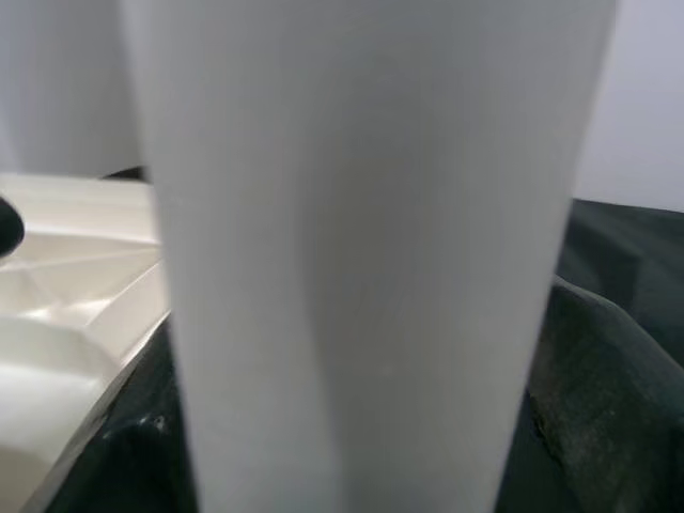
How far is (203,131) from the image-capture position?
5.2 cm

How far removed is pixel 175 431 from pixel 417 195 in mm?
47

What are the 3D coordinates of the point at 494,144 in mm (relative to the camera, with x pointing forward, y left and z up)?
(59, -21, 14)

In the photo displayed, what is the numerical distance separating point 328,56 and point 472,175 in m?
0.022

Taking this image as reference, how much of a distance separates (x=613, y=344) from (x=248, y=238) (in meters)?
0.054

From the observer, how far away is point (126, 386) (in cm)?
6.4

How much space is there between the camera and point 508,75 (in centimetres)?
6.1

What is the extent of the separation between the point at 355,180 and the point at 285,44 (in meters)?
0.016

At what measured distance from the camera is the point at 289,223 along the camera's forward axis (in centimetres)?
5.1

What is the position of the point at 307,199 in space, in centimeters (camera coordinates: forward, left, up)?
(4.9, 0.4, 0.6)

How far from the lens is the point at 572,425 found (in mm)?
64

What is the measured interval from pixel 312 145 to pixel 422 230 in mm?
16

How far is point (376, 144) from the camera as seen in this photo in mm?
47

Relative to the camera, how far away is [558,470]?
65mm

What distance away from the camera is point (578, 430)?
0.207 feet

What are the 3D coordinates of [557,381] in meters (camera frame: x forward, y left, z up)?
(0.067, -0.034, -0.020)

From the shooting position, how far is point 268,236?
0.052 meters
